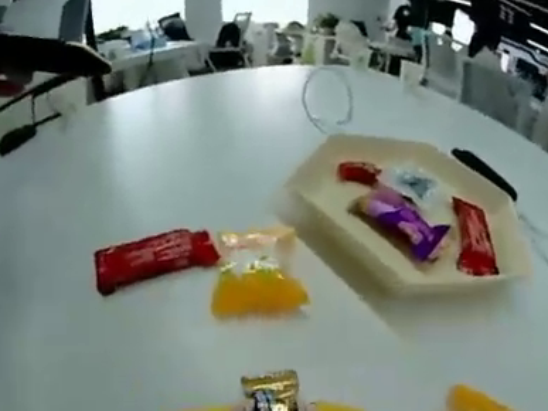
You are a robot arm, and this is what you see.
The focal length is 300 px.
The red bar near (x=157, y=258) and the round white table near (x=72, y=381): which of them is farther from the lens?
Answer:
the red bar
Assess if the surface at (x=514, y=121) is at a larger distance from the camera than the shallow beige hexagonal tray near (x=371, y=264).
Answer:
yep
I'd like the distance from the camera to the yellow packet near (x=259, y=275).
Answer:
16.3cm
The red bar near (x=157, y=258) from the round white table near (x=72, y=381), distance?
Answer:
9.5cm
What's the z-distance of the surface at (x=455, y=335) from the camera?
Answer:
15.0cm
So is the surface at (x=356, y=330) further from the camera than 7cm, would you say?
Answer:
yep
